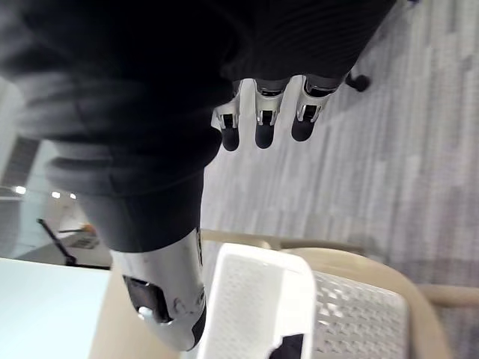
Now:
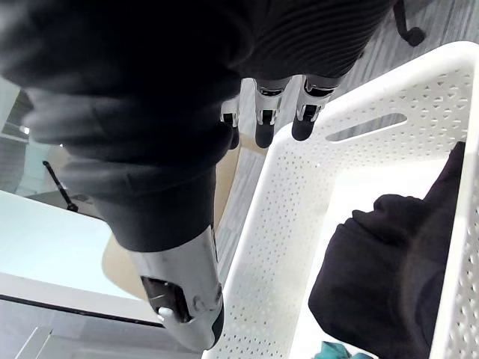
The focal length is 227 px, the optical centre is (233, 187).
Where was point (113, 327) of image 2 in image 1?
out of view
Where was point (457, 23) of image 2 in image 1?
[396, 70]
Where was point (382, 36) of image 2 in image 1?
hidden
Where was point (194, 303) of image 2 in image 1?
on the gripper
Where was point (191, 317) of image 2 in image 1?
on the gripper
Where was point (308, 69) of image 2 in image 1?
on the gripper
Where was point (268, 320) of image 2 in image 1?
out of view
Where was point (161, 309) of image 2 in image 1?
on the gripper
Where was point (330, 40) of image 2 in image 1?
on the gripper
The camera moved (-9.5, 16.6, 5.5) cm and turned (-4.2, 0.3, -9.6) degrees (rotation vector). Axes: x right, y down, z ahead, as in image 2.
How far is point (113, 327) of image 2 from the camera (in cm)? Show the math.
Same point in image 1: out of view, so can't triangulate
Depth by eye ≈ 55.0 cm
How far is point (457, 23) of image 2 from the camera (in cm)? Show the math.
Same point in image 1: (396, 70)
Lens distortion: too large to triangulate
Depth by eye ≈ 69.0 cm
